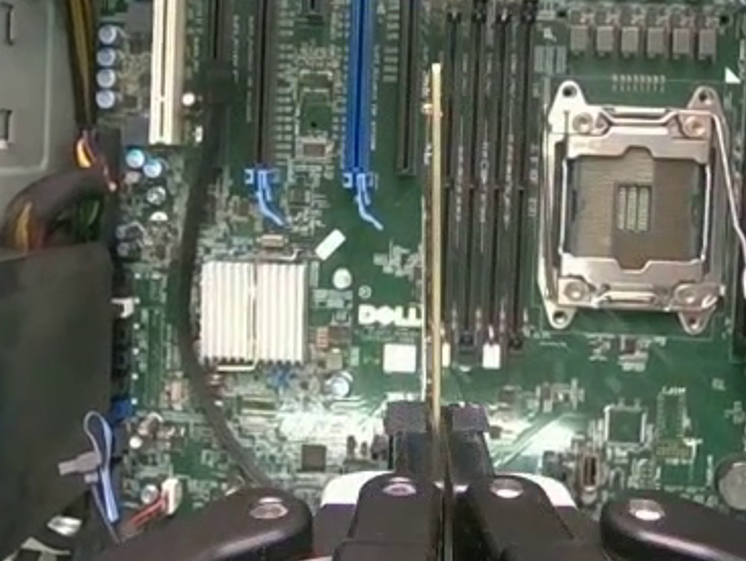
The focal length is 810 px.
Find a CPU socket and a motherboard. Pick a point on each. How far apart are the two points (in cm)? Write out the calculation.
CPU socket: pixel (632, 202), depth ≈ 33.3 cm
Motherboard: pixel (539, 162), depth ≈ 33.6 cm
Difference in the image plane ≈ 4.2 cm
Depth difference = 33.6 − 33.3 = 0.3 cm
Distance = √(difference in the image plane² + depth difference²) = √(4.2² + 0.3²) = 4.2 cm
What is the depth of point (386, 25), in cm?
33.9
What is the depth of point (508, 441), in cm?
34.1
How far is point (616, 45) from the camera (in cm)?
33.2
